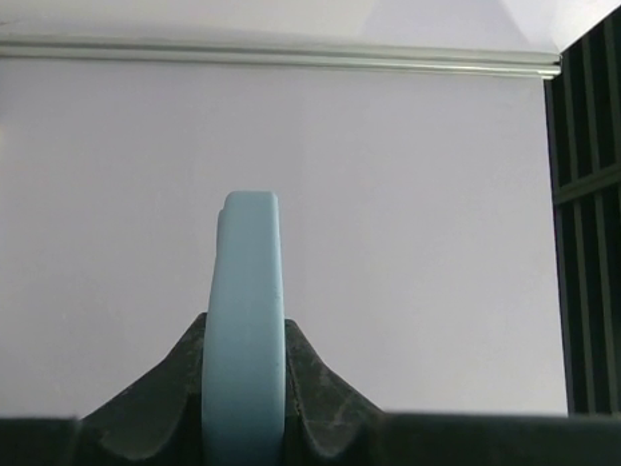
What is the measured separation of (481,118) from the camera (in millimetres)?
1017

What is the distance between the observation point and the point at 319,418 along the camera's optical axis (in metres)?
0.08

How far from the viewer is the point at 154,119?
0.92 metres

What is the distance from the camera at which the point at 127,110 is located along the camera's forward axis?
91.0 cm

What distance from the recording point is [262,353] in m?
0.09

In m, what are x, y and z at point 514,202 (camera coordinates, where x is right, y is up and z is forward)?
(0.337, 0.050, 1.001)

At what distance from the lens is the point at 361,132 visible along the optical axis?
97.4 cm

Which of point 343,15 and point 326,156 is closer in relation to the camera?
point 343,15

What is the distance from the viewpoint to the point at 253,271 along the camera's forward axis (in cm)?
10.5

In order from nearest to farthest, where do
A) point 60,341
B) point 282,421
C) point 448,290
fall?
point 282,421, point 60,341, point 448,290

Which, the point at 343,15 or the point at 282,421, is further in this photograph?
the point at 343,15

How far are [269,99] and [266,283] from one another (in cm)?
88.4

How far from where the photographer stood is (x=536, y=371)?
0.96 meters

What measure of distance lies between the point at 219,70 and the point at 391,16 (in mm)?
283

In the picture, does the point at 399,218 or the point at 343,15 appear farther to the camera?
the point at 399,218

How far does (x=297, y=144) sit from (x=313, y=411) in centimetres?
88.6

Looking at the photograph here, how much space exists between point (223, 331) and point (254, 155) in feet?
2.81

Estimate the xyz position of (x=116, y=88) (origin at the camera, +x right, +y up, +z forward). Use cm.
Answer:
(-31.4, 23.3, 91.3)

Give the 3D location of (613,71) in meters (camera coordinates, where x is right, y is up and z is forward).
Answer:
(1.289, 0.690, 2.622)

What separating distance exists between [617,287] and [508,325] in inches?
72.84

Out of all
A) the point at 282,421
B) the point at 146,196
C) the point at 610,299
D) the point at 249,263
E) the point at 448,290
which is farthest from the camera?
the point at 610,299

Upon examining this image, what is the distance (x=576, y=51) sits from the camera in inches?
112.72

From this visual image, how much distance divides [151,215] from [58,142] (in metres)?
0.19
